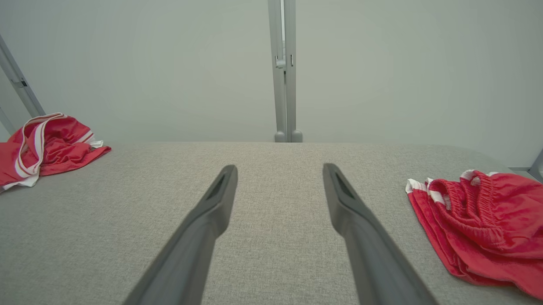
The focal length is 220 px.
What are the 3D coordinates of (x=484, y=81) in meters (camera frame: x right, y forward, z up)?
(0.636, 0.620, 0.213)

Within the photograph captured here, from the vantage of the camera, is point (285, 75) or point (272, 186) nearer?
point (272, 186)

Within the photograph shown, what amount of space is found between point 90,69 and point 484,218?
3.427 ft

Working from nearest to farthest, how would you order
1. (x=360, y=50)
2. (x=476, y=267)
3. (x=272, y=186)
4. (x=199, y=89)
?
(x=476, y=267) < (x=272, y=186) < (x=360, y=50) < (x=199, y=89)

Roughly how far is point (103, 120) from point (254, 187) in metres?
0.813

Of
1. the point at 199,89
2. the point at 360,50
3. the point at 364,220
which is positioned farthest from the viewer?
the point at 199,89

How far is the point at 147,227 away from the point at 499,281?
1.244 feet

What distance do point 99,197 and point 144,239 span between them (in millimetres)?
140

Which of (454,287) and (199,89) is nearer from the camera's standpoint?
(454,287)

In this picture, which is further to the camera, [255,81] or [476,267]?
[255,81]

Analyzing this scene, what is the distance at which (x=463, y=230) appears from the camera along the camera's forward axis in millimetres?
218

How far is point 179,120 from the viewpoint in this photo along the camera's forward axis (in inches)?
31.06

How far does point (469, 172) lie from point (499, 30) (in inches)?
23.42

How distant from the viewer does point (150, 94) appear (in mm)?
748

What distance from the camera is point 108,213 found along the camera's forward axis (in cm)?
29.4

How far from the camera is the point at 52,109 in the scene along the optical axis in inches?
31.94

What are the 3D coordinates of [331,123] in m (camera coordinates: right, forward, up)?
(0.208, 0.743, 0.098)

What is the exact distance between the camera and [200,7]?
0.607m

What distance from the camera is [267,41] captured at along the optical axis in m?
0.636

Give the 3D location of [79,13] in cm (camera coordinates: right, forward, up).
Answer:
(-59.0, 63.5, 42.7)

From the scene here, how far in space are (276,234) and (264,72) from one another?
551 mm

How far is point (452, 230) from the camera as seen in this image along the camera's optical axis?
0.233 metres

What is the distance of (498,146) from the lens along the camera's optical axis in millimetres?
711
